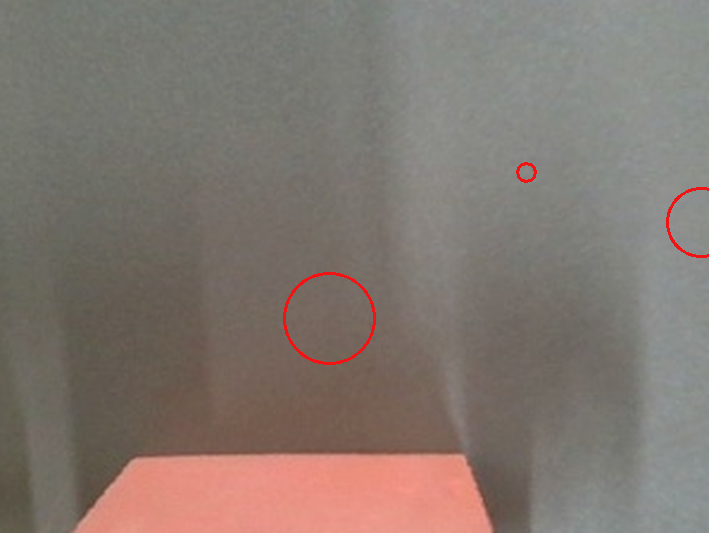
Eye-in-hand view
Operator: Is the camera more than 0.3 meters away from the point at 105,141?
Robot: no
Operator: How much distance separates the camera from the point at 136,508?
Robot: about 0.139 meters
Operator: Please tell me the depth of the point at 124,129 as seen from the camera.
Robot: about 0.163 meters
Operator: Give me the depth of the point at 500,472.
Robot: about 0.168 meters
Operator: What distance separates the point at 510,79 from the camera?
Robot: about 0.161 meters
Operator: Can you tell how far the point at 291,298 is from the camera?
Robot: about 0.166 meters
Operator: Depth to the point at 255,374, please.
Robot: about 0.167 meters
